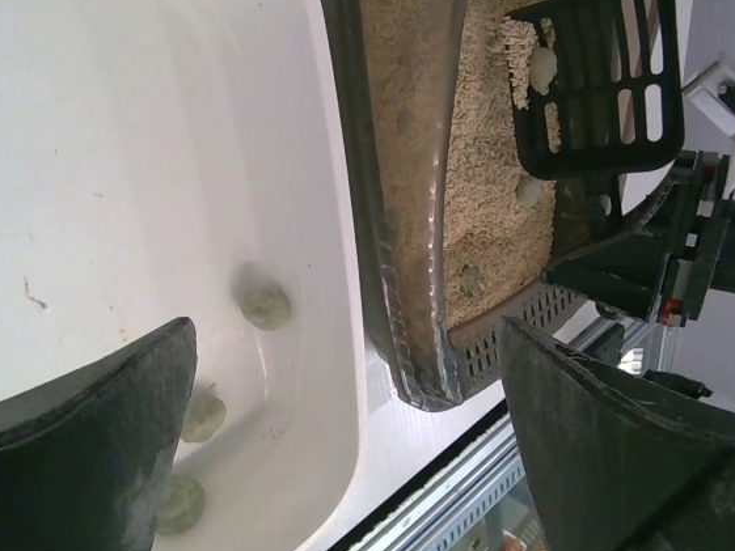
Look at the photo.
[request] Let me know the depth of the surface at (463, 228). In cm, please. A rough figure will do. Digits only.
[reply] 42
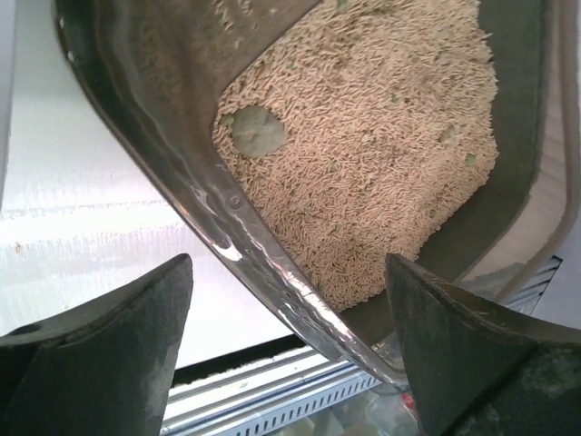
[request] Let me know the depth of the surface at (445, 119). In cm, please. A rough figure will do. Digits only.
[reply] 29
